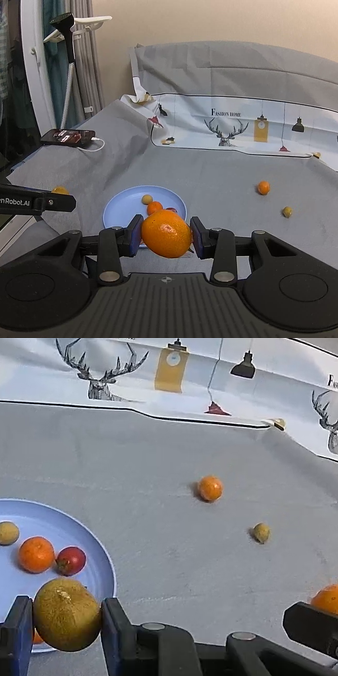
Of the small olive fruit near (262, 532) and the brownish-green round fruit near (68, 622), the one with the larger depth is the small olive fruit.
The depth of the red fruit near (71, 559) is 17 inches.
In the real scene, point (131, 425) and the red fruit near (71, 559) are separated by 14 inches, point to point.
